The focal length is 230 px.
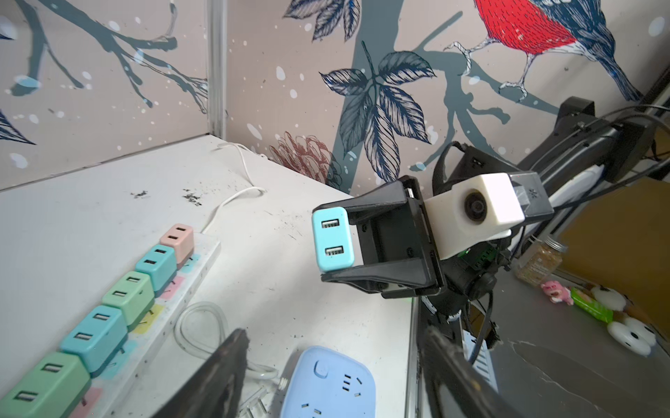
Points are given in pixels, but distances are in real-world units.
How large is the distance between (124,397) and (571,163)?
21.58 inches

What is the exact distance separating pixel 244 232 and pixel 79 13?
1.610 ft

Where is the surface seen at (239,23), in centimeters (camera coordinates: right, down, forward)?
(-26.2, -47.0, 65.5)

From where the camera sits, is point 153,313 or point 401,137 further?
point 401,137

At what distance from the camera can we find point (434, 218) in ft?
0.675

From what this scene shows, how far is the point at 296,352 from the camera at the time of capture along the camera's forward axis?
312 millimetres

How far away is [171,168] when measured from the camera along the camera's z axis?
0.573 m

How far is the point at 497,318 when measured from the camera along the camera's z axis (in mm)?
448

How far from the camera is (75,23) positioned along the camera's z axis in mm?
440

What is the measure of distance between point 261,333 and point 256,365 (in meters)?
0.041

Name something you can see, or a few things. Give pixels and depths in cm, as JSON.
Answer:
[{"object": "teal plug", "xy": [332, 239], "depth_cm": 16.0}]

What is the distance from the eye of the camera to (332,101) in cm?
64.6

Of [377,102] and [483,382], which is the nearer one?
[483,382]

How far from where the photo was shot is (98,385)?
217mm

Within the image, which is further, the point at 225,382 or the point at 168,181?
the point at 168,181

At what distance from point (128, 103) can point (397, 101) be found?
654mm

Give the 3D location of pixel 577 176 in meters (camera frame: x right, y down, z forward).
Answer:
(0.323, -0.034, 0.312)

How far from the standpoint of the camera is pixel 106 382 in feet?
0.721
